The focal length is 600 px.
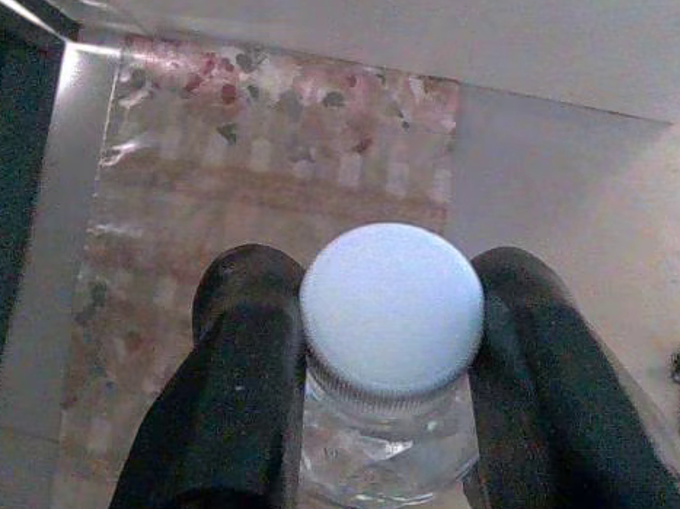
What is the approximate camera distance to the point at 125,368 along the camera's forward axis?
27.22 inches

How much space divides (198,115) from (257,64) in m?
0.09

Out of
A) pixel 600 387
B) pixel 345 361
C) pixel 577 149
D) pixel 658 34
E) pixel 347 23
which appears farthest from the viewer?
pixel 577 149

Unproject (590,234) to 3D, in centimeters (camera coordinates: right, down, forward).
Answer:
(26.6, -2.1, 62.8)

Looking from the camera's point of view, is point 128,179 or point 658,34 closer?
point 658,34

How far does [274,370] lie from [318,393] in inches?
1.10

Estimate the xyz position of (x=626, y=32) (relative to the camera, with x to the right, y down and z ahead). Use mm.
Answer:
(211, -163, 431)

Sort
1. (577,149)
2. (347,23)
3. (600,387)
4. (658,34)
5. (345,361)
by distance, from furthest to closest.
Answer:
(577,149) > (347,23) > (658,34) > (345,361) > (600,387)

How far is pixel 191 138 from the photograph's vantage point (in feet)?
2.21

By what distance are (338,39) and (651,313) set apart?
0.43 m

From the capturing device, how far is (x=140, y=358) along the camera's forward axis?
0.69 metres

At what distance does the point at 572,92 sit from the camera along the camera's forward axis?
59.5 centimetres

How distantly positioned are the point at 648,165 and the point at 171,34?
21.47 inches

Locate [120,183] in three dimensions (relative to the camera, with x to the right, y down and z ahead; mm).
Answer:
(-254, -82, 685)

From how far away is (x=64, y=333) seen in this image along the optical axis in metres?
0.70

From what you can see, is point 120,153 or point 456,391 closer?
point 456,391

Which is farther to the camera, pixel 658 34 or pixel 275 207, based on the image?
pixel 275 207

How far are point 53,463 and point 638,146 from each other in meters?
0.75

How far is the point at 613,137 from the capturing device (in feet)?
2.06

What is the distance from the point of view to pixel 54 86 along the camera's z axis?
0.68m

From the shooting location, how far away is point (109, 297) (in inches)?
27.20

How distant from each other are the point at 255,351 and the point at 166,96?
66.6cm

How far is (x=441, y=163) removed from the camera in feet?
2.12
